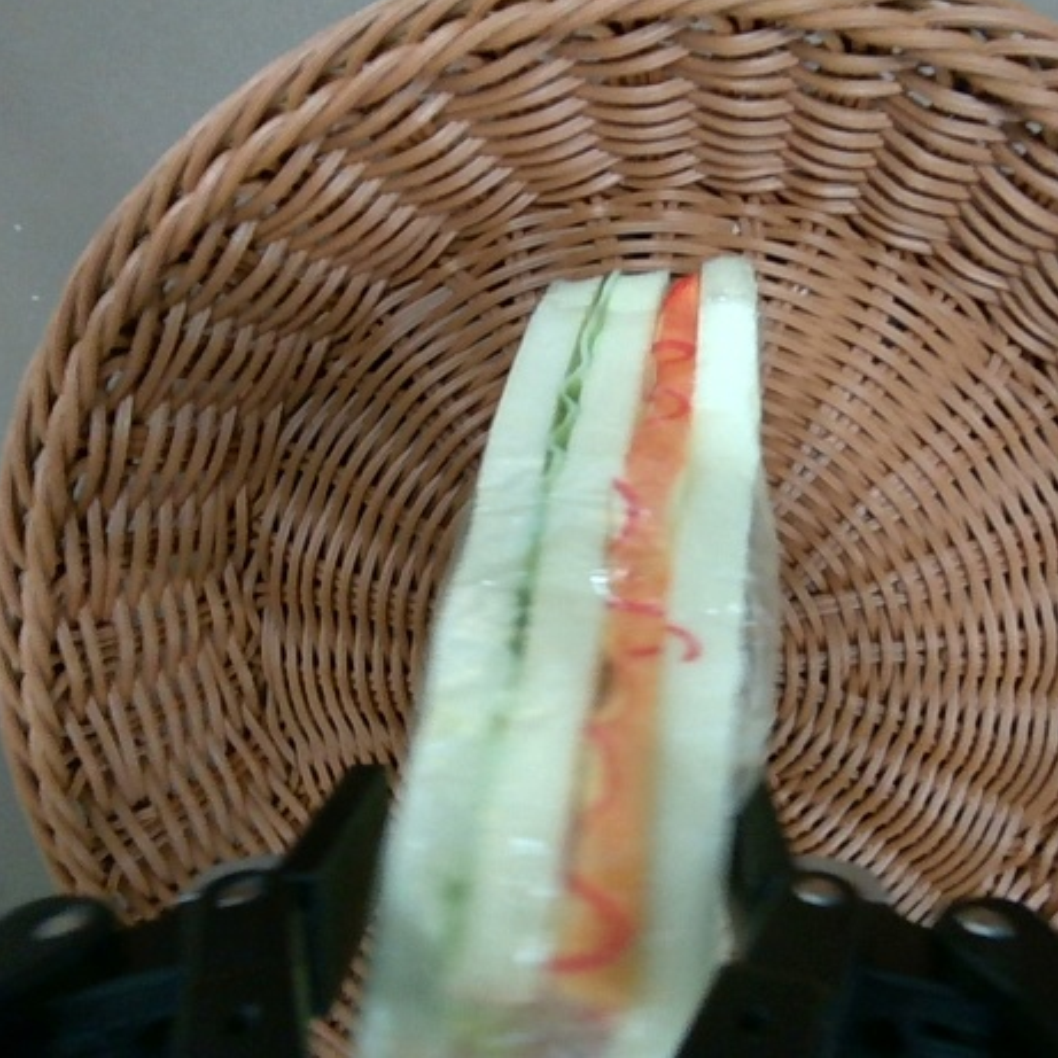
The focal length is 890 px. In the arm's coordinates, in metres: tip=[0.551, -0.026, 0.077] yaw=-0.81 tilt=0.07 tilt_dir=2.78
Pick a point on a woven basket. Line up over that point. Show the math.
Woven basket: at (985, 418)
Where the gripper would land: (559, 804)
Error right in the image ≈ 0.094 m
Error up in the image ≈ 0.064 m
Image right, in the arm's axes = (cos(yaw), sin(yaw)) = (cos(-0.81), sin(-0.81)) = (0.689, -0.724)
Image up, in the arm's axes = (-sin(yaw), cos(yaw)) = (0.724, 0.689)
Move = error right × image right + error up × image up = 0.094 × (0.689, -0.724) + 0.064 × (0.724, 0.689) = (0.111, -0.024) m
Goal = tip + move = (0.551, -0.026) + (0.111, -0.024) = (0.662, -0.050) m
Length of the move = √(0.111² + (-0.024)²) = 0.114 m
Lined up to begin with (within 0.02 m)? 0.114 ≥ 0.02, so no
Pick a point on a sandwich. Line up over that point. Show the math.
Sandwich: at (609, 648)
Where the gripper would land: (559, 804)
Error right in the image ≈ 0.012 m
Error up in the image ≈ 0.036 m
Image right, in the arm's axes = (cos(yaw), sin(yaw)) = (cos(-0.81), sin(-0.81)) = (0.689, -0.724)
Image up, in the arm's axes = (-sin(yaw), cos(yaw)) = (0.724, 0.689)
Move = error right × image right + error up × image up = 0.012 × (0.689, -0.724) + 0.036 × (0.724, 0.689) = (0.034, 0.016) m
Goal = tip + move = (0.551, -0.026) + (0.034, 0.016) = (0.585, -0.010) m
Length of the move = √(0.034² + 0.016²) = 0.038 m
Lined up to begin with (within 0.02 m)? 0.038 ≥ 0.02, so no
